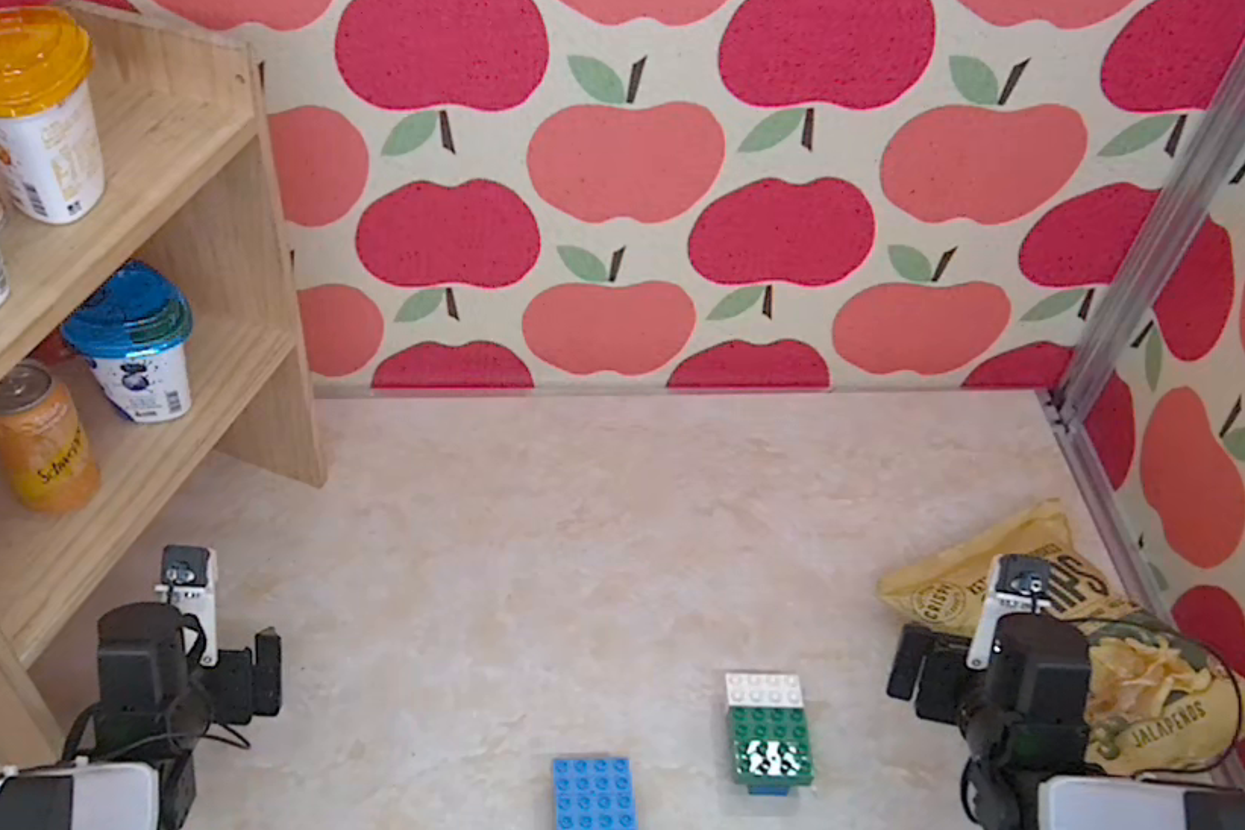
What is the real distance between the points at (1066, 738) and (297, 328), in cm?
68.5
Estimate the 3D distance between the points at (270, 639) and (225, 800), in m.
0.157
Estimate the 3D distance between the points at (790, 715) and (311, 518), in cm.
50.6
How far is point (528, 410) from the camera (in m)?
1.233
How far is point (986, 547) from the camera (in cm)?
105.6
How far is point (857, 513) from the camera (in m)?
1.136
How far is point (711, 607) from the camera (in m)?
1.073
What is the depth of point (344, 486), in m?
1.160
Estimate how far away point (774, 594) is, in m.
1.079
